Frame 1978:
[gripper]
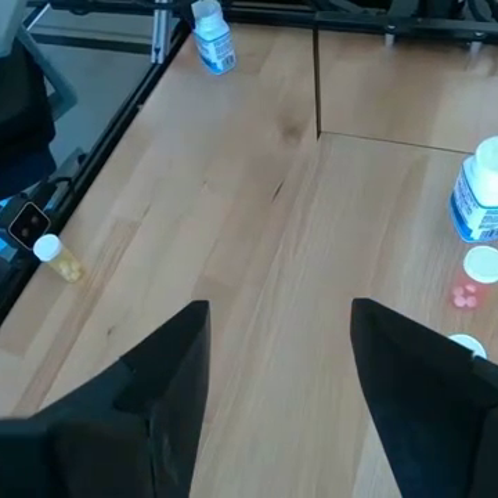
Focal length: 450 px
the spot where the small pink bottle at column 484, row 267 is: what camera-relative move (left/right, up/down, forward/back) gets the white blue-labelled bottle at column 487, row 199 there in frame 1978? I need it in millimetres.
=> Left 17 millimeters; down 50 millimeters; back 27 millimeters.
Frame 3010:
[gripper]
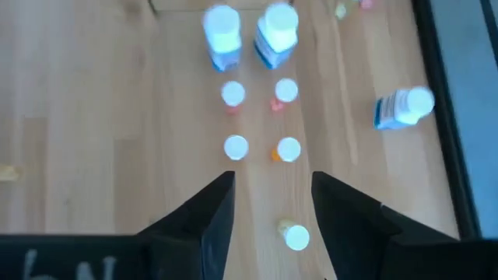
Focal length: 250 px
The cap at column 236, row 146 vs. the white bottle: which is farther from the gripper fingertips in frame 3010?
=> The white bottle.
